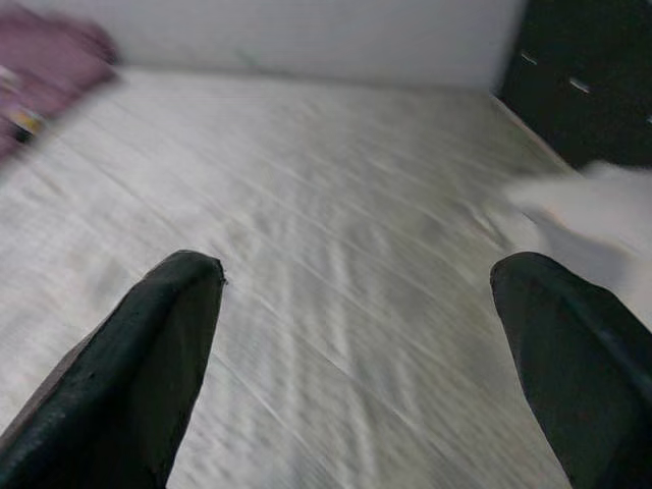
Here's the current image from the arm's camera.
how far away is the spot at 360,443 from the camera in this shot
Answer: 16.7 inches
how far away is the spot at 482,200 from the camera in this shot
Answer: 32.9 inches
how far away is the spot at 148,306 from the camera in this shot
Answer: 2.7 inches
